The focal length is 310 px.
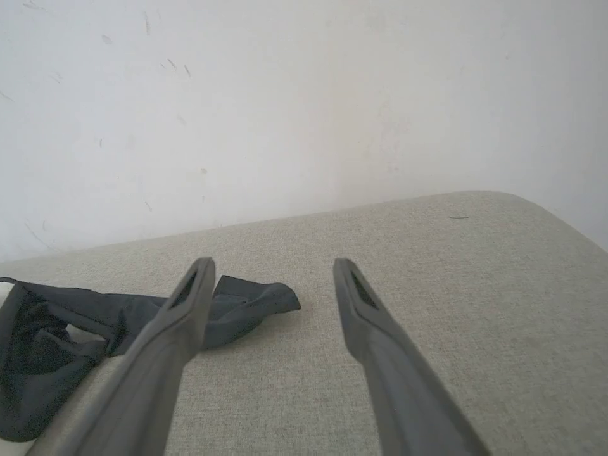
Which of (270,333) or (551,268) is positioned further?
(551,268)

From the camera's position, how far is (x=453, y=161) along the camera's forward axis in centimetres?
51.4

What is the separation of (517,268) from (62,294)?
0.402 metres

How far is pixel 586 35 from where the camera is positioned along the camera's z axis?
0.412 metres

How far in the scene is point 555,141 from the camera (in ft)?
1.630

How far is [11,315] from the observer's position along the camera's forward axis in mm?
219

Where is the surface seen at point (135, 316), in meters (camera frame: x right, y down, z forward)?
(-0.144, 0.076, 0.253)

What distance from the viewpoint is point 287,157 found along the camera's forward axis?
1.647 feet

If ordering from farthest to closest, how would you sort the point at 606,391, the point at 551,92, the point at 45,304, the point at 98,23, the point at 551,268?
the point at 551,92
the point at 98,23
the point at 551,268
the point at 45,304
the point at 606,391

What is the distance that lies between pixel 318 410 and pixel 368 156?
0.396 metres

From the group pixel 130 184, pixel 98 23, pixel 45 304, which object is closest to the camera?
pixel 45 304

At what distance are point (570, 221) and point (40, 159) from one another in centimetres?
92.0

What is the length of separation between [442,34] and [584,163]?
1.064 ft

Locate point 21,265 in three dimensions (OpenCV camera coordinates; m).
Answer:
(-0.419, 0.055, 0.420)

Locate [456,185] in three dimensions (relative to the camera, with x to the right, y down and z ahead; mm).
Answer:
(249, -71, 539)

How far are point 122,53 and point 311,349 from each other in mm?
444

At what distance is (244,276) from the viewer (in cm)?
31.4

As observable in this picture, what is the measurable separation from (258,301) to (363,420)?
0.337 feet

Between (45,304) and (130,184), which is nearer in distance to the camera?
(45,304)

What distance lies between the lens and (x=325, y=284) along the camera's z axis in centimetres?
29.1

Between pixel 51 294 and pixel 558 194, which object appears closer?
pixel 51 294

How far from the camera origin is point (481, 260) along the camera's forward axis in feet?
0.997

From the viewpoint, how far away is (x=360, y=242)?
34.7cm
